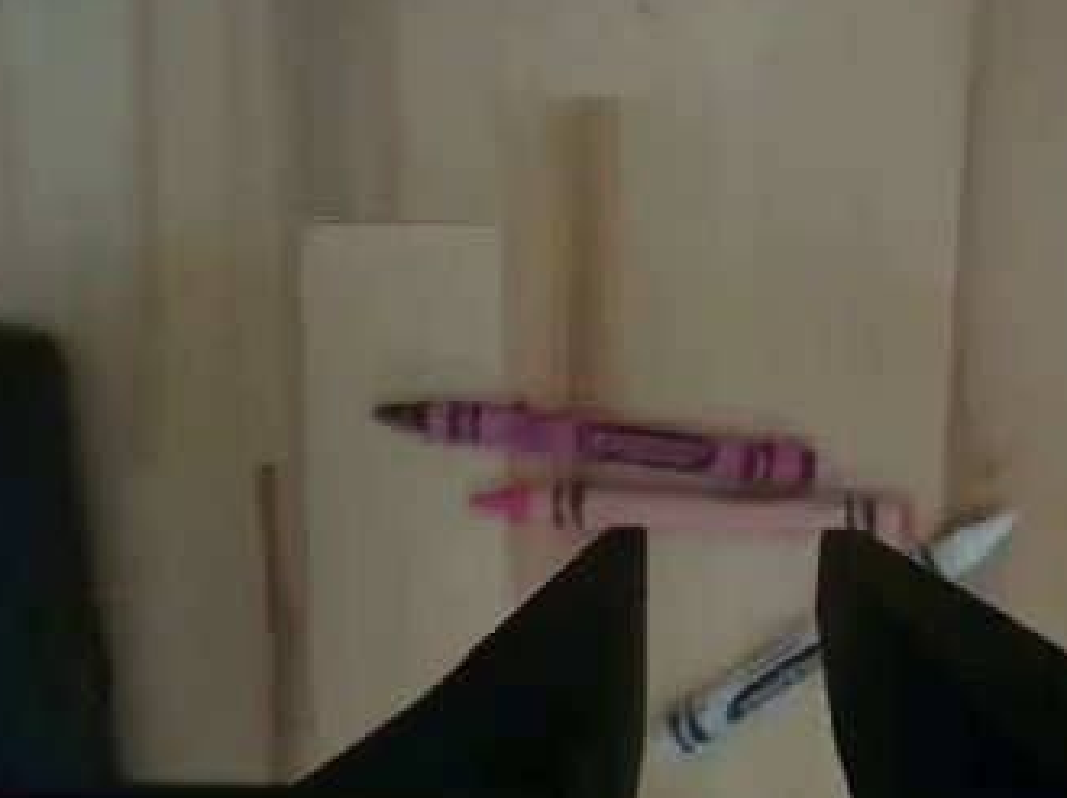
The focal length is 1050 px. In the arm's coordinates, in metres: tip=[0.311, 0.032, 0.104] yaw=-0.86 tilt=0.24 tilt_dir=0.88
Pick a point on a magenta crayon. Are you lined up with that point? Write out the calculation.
Magenta crayon: at (603, 437)
Going straight down, the gripper lands at: (730, 432)
Offset right in the image ≈ -0.026 m
Offset up in the image ≈ -0.001 m
Image right, in the arm's axes = (cos(yaw), sin(yaw)) = (cos(-0.86), sin(-0.86)) = (0.652, -0.758)
Image up, in the arm's axes = (-sin(yaw), cos(yaw)) = (0.758, 0.652)
Move = offset right · image right + offset up · image up = -0.026 · (0.652, -0.758) + (-0.001) · (0.758, 0.652) = (-0.018, 0.019) m
New position = tip + move = (0.311, 0.032) + (-0.018, 0.019) = (0.293, 0.051) m
Length of the move = √((-0.018)² + 0.019²) = 0.026 m
Lined up (within 0.02 m)? 0.026 ≥ 0.02, so no
